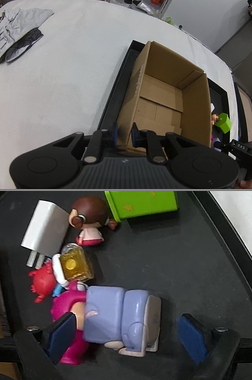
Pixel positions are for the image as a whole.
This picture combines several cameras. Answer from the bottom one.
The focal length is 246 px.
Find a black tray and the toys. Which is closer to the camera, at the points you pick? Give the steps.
Black tray: at (208, 255), depth ~ 18.1 cm
Toys: at (94, 291), depth ~ 16.0 cm
Comparison: 16.0 < 18.1
Closer: toys
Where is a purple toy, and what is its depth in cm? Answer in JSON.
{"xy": [120, 314], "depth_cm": 15.0}
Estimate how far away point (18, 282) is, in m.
0.24
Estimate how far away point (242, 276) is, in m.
0.17
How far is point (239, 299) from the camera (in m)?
0.16
